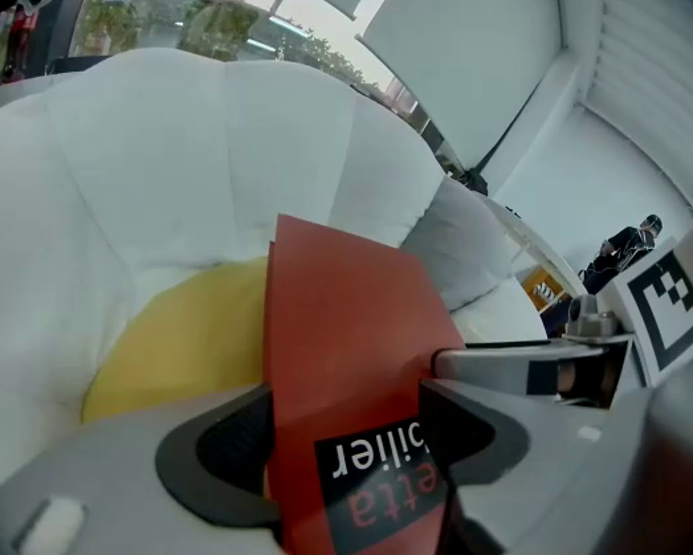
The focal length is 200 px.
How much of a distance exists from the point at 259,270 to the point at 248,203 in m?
0.09

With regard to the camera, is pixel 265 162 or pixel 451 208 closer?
pixel 265 162

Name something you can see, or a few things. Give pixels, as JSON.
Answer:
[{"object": "black label", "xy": [375, 474]}]

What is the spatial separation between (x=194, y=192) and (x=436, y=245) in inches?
14.43

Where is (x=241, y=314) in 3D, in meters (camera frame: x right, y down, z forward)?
(-0.102, 0.035, 0.179)

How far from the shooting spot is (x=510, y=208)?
2132 mm

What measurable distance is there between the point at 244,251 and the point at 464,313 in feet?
1.23

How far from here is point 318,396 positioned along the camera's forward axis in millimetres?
97

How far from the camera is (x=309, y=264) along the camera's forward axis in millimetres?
139

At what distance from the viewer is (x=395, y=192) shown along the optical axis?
334 mm

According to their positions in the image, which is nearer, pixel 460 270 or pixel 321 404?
pixel 321 404

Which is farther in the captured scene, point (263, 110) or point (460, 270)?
point (460, 270)

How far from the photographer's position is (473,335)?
27.1 cm

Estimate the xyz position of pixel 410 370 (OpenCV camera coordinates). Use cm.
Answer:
(4.3, 6.2, 12.2)

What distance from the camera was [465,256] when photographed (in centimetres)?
32.8

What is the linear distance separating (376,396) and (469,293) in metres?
0.32

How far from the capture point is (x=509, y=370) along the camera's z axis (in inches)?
3.52

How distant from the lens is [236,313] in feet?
0.58
